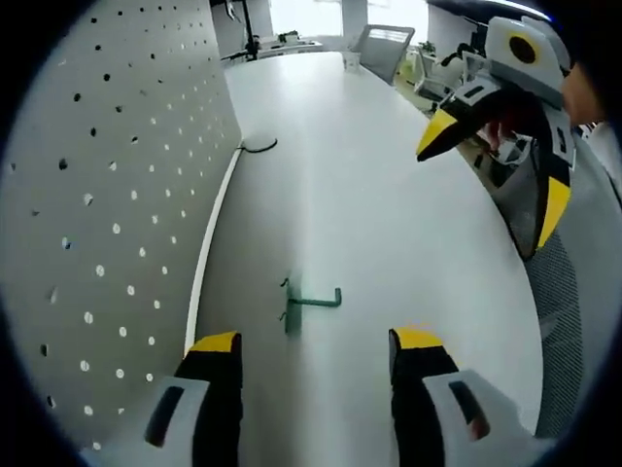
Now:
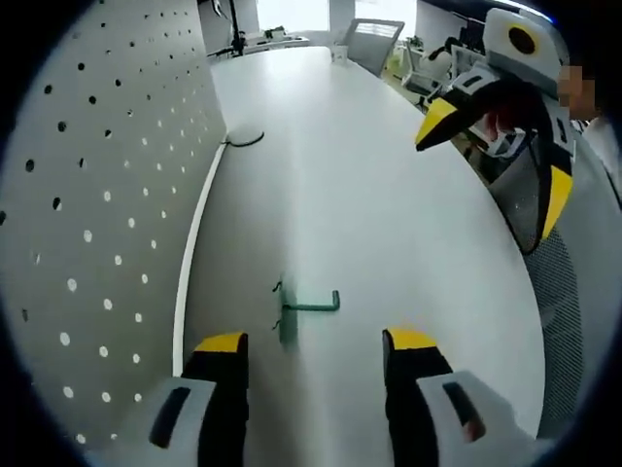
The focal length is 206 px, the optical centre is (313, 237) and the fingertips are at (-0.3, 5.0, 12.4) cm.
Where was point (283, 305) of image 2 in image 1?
[289, 299]
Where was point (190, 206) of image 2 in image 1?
[206, 209]
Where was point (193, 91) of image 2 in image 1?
[210, 99]
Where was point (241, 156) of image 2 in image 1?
[255, 162]
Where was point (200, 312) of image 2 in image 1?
[214, 307]
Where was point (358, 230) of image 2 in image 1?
[362, 233]
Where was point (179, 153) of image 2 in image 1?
[197, 158]
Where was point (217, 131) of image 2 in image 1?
[232, 138]
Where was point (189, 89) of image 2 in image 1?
[205, 98]
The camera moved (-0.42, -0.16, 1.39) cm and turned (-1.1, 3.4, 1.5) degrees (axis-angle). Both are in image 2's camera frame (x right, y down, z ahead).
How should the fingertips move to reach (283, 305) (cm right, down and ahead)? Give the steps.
Same point in image 1: (289, 299)
Lens distortion: small
Corrected for the turn = (289, 299) rotated by (1.1, -3.4, -1.5) degrees = (278, 296)
Shift in y = 296 - 305 = -9 px, too small to triangulate
Depth by eye ~ 13.8 cm
Right of the camera ~ -2.1 cm
Down from the camera ~ 4.7 cm
From the fingertips = (right, down, depth) - fingertips = (-2.1, 4.7, 13.8) - (-0.3, 5.0, 12.4) = (-1.8, -0.3, 1.4) cm
Is that point where the fingertips would close? maybe
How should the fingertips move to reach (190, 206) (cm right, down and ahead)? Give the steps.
Same point in image 1: (206, 209)
Lens distortion: too large to triangulate
Depth by eye ~ 16.6 cm
Right of the camera ~ -11.5 cm
Down from the camera ~ -2.9 cm
From the fingertips = (right, down, depth) - fingertips = (-11.5, -2.9, 16.6) - (-0.3, 5.0, 12.4) = (-11.2, -7.9, 4.2) cm
Is that point where the fingertips would close? no
